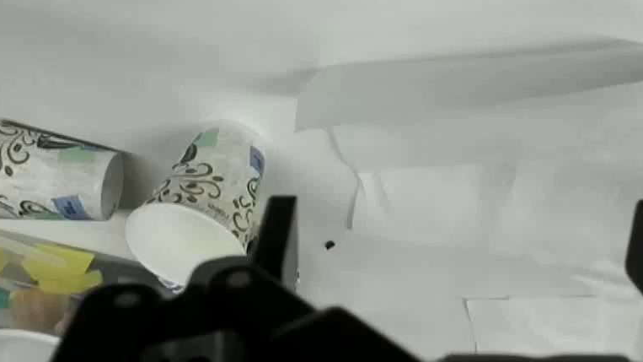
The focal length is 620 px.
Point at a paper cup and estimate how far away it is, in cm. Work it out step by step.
Location: (31, 175)
Opposite edges: (35, 219), (36, 130)
Apparent size = sqrt((36 - 35)^2 + (219 - 130)^2) = 89 px
Real size ≈ 7.4 cm
Depth = focal length * real size / apparent size = 620 * 7.4 / 89 = 51.6 cm
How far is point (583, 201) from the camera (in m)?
0.488
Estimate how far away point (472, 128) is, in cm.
45.9
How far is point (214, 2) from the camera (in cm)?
43.3
